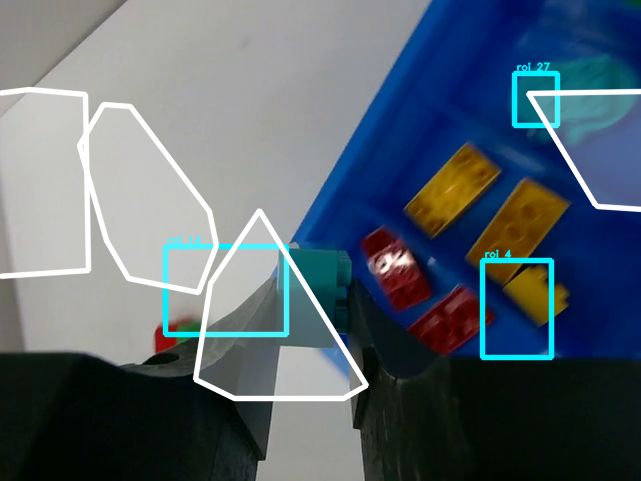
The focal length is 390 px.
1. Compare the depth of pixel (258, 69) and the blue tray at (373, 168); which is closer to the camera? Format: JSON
{"answer": "blue tray at (373, 168)"}
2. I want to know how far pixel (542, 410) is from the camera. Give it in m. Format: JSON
{"answer_m": 0.031}
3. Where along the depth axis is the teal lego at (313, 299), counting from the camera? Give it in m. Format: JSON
{"answer_m": 0.130}
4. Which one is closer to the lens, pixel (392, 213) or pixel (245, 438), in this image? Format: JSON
{"answer": "pixel (245, 438)"}
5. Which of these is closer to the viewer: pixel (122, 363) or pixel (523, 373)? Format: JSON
{"answer": "pixel (523, 373)"}
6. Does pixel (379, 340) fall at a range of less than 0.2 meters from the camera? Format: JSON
{"answer": true}
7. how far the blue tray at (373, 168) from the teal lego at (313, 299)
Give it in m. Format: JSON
{"answer_m": 0.159}
